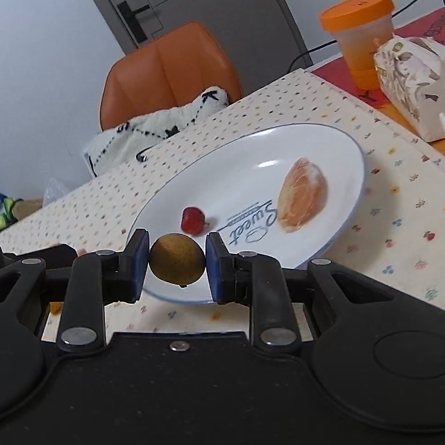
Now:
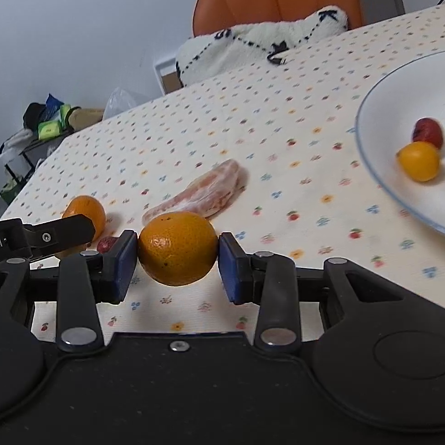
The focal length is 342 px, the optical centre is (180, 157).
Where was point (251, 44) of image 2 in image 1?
[147, 133]
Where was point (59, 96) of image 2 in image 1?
[2, 190]
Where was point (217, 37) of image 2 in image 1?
[118, 131]
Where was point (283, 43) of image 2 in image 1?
[174, 127]
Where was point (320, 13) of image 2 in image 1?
[203, 95]
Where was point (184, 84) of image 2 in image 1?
[97, 175]
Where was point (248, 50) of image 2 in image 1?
[145, 139]
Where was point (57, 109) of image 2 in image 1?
[1, 202]
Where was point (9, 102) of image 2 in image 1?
out of view
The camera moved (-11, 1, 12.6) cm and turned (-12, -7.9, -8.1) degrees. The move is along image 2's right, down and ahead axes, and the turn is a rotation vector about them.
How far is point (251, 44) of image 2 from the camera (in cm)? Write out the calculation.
Match in image 1: (147, 133)
Lens distortion: too large to triangulate
Depth by eye ≈ 77.9 cm
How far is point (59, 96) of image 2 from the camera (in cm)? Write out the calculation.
Match in image 1: (2, 190)
Lens distortion: too large to triangulate
Depth by eye ≈ 190.6 cm
